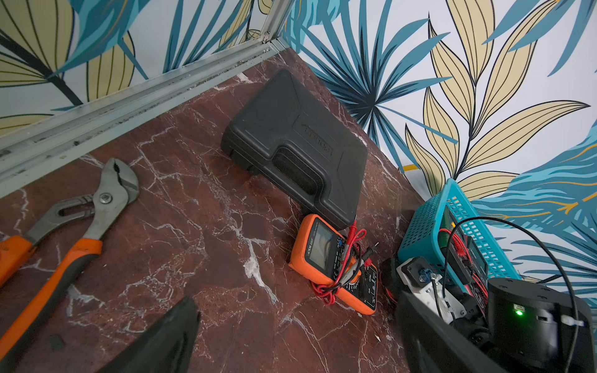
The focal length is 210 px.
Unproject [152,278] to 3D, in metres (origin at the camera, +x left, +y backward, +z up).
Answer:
(0.154, -0.220, -0.091)

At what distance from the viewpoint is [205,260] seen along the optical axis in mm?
253

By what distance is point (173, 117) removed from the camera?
11.69 inches

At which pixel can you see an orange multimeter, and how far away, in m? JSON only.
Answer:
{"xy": [325, 255], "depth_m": 0.301}

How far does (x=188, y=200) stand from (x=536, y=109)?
0.673 m

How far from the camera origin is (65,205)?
0.648ft

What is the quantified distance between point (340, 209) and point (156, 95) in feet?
1.075

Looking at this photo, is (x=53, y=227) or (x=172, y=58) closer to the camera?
(x=53, y=227)

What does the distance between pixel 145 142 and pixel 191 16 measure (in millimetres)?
209

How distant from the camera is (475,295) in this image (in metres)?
0.398

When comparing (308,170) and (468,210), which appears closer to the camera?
(308,170)

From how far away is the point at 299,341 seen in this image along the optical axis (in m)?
0.280

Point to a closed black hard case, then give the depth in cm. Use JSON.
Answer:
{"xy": [291, 139], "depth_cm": 31.8}

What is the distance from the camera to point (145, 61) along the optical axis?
12.48 inches

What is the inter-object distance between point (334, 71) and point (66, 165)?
0.546m

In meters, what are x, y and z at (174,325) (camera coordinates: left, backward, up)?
(0.047, -0.079, -0.049)

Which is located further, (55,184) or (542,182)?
(542,182)

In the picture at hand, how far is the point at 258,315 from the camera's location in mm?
263

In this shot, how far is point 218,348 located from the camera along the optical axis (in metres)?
0.229
